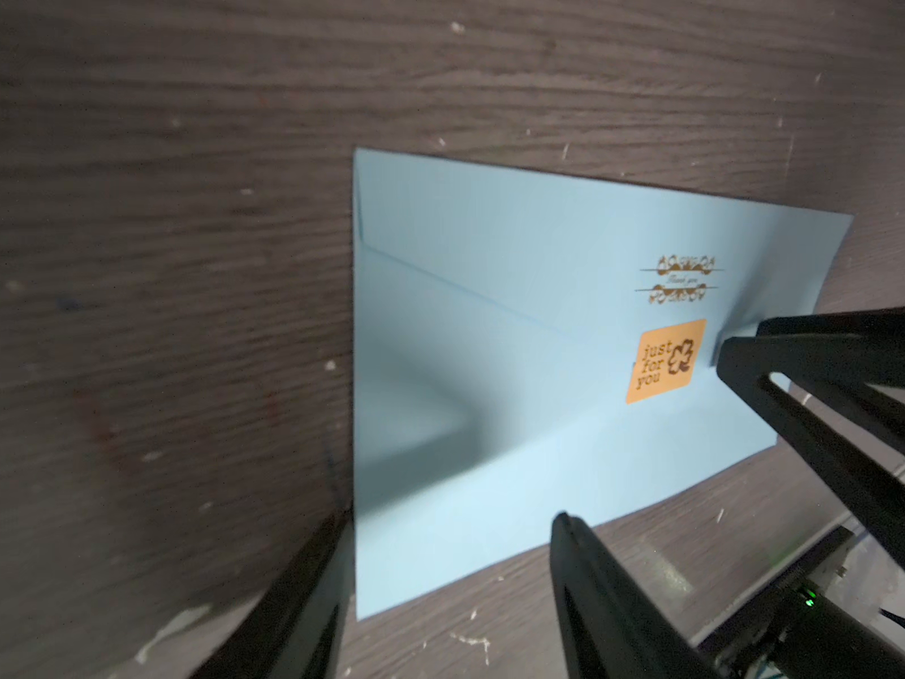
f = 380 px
finger alignment to the light blue envelope at 520,272:
Right: 1.9 cm and up: 5.7 cm
the light blue envelope at 520,272 forward separation from the fingertips along the gripper's pointing direction:
2.9 cm
